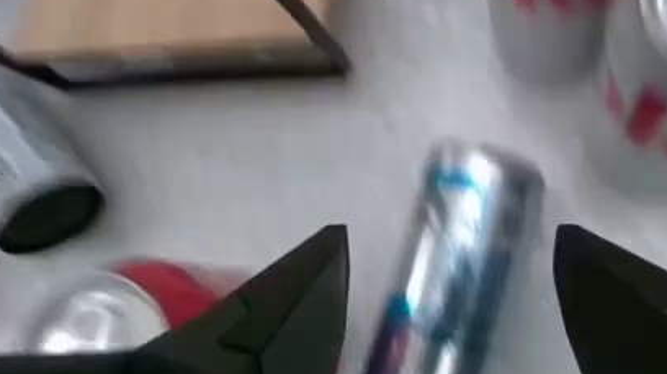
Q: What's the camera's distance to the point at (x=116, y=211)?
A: 338 millimetres
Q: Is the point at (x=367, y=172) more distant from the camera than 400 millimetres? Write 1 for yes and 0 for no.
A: 0
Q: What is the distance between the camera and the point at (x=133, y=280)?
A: 173 millimetres
